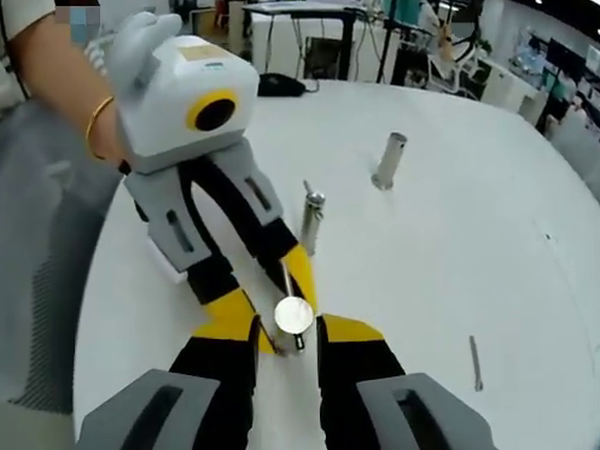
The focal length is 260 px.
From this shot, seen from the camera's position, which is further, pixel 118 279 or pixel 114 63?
pixel 118 279

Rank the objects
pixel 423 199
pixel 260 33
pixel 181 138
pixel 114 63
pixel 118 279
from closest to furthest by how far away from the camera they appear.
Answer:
1. pixel 114 63
2. pixel 181 138
3. pixel 118 279
4. pixel 423 199
5. pixel 260 33

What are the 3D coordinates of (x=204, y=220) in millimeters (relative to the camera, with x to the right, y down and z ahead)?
(-90, -4, 231)

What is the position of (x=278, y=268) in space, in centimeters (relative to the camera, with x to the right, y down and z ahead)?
(-1.3, 2.7, 15.6)

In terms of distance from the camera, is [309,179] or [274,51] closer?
[309,179]

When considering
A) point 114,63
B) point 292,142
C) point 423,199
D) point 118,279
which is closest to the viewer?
point 114,63

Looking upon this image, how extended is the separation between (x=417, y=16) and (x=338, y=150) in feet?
5.717

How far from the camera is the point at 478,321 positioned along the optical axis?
0.182 metres

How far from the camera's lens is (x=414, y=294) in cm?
20.0

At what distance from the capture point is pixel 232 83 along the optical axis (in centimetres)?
10.1

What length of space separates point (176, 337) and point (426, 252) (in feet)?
0.754

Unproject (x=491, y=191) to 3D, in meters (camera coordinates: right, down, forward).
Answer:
(0.293, -0.044, 0.307)

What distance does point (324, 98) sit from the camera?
17.01 inches

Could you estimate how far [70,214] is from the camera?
0.644 feet

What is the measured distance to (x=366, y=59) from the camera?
5.461 feet

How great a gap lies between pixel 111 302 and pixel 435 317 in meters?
0.270

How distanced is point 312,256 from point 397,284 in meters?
0.079

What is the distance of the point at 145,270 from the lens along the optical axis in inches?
7.43

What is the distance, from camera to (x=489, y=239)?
0.246 meters

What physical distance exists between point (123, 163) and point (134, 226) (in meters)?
0.101

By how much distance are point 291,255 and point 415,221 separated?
0.160 metres

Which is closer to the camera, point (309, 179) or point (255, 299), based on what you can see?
point (255, 299)

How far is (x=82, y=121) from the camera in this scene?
0.132 metres
